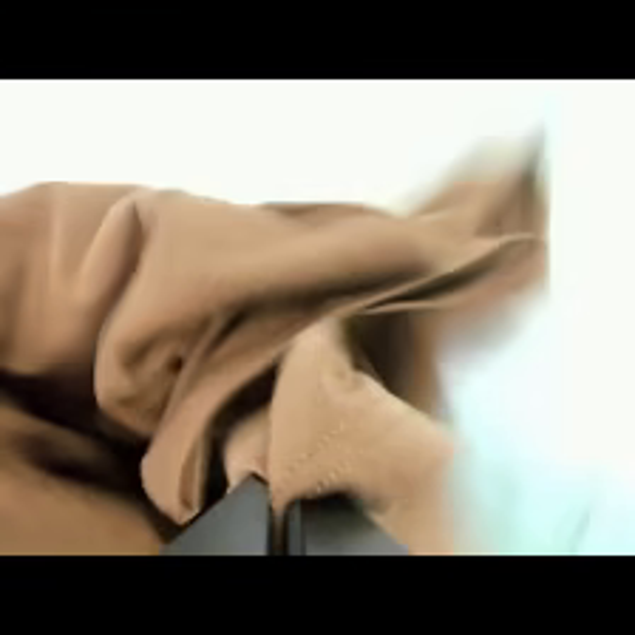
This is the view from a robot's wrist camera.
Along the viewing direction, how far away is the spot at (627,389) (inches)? 12.3 in
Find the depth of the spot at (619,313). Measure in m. 0.316 m
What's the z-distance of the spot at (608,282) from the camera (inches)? 12.6 in
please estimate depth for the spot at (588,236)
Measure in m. 0.325 m
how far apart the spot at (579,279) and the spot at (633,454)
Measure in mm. 89 mm
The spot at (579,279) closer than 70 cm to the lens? yep
